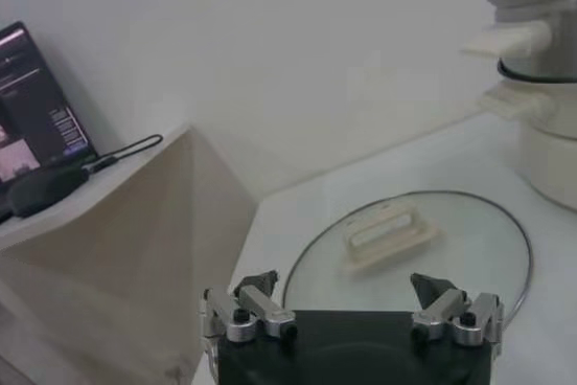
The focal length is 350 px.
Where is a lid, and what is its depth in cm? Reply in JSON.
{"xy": [440, 234], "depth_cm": 40.9}
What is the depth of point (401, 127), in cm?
66.9
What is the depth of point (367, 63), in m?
0.618
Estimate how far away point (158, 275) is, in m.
0.825
